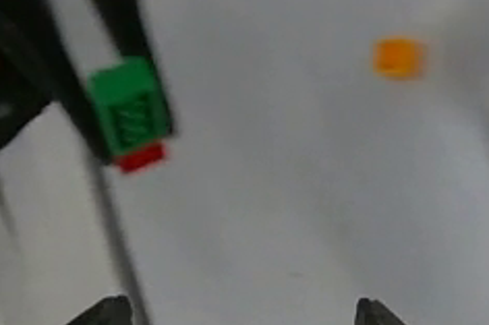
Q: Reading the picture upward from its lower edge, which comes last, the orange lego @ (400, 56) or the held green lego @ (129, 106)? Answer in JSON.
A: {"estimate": "the orange lego"}
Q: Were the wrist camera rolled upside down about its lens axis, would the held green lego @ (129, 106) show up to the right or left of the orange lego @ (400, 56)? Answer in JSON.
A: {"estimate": "right"}
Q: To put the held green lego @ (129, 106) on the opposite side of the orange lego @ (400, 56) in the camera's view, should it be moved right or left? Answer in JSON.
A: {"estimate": "right"}
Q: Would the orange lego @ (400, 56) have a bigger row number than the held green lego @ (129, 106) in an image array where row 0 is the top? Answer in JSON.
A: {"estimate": "no"}
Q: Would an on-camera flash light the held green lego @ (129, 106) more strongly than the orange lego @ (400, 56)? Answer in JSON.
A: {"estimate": "yes"}
